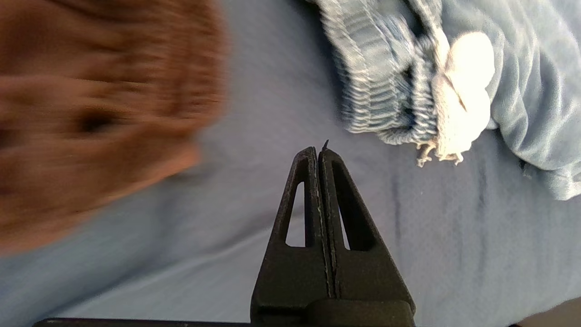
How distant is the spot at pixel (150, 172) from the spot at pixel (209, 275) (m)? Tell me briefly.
Roughly 0.078m.
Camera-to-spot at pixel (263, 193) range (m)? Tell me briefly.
About 0.208m from the camera.
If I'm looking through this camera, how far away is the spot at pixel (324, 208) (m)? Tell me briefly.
Depth: 0.096m.
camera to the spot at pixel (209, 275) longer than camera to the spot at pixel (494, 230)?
No
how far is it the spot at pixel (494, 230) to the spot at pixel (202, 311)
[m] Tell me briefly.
~0.308m
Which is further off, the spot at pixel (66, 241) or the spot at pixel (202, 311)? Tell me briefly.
The spot at pixel (202, 311) is deeper.
